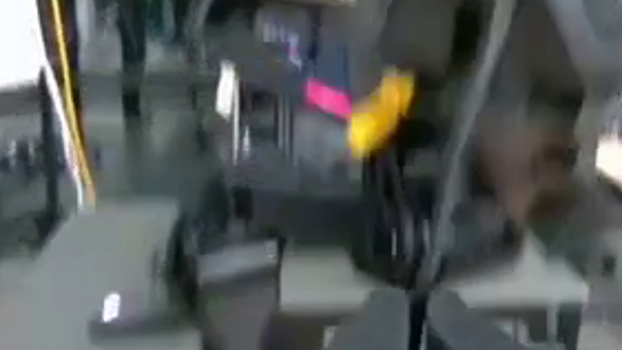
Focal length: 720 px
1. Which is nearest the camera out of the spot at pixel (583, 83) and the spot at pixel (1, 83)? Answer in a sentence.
The closer one is the spot at pixel (583, 83).
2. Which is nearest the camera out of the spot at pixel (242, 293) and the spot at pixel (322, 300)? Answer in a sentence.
The closer one is the spot at pixel (242, 293).
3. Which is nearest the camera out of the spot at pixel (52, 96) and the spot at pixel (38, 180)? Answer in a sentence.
The closer one is the spot at pixel (52, 96).
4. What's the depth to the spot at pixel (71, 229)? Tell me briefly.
4.2 feet, roughly.
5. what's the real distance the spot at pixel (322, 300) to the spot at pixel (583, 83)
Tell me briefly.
2.4 feet
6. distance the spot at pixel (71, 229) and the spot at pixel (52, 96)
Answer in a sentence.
My estimate is 5.6 feet.
